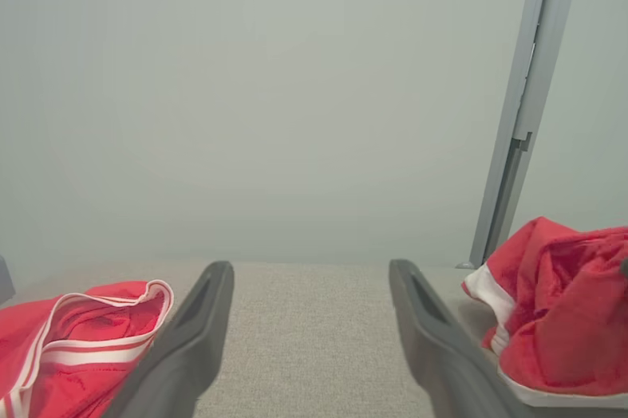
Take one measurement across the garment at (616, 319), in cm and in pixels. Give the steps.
Real span ≈ 11.4 cm
Edge pixels: (614, 407), (619, 228)
Span in the image = √((619 − 614)² + (407 − 228)²) = 179 px
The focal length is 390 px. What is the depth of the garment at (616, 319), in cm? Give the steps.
Depth = focal length × real span / span in the image = 390 × 11.4 / 179 = 24.8 cm
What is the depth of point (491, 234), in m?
0.784
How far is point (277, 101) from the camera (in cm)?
65.2
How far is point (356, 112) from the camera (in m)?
0.665
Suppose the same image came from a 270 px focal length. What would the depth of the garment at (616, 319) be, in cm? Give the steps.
Depth = focal length × real span / span in the image = 270 × 11.4 / 179 = 17.2 cm
